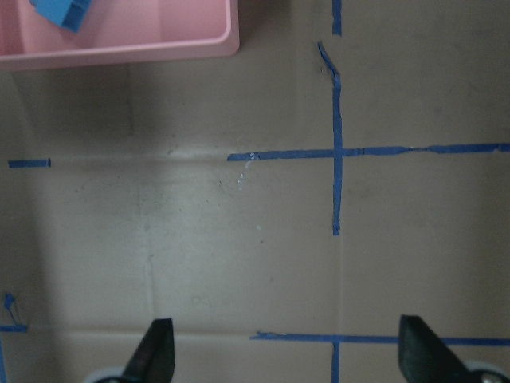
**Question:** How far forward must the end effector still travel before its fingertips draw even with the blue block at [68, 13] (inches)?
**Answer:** 10.9in

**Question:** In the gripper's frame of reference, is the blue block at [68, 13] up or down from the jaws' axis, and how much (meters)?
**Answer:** Up 0.232m

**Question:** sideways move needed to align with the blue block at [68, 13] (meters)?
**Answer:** Left 0.227m

